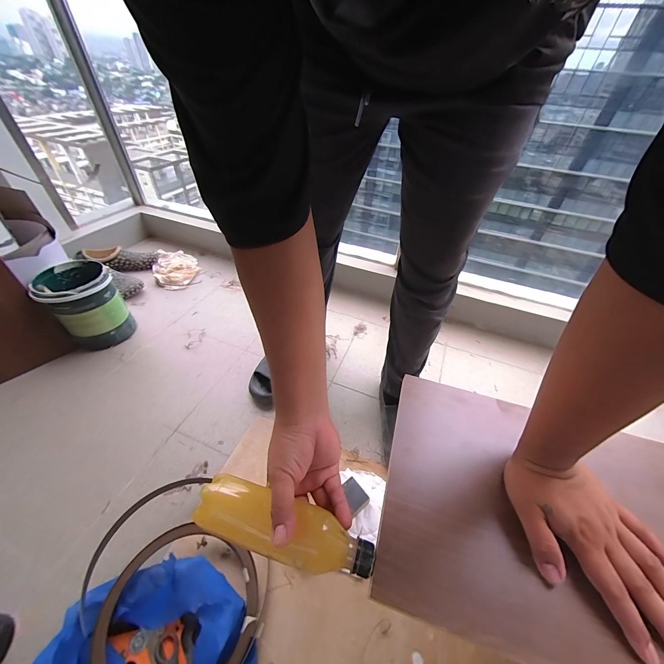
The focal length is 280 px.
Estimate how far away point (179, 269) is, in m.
1.125
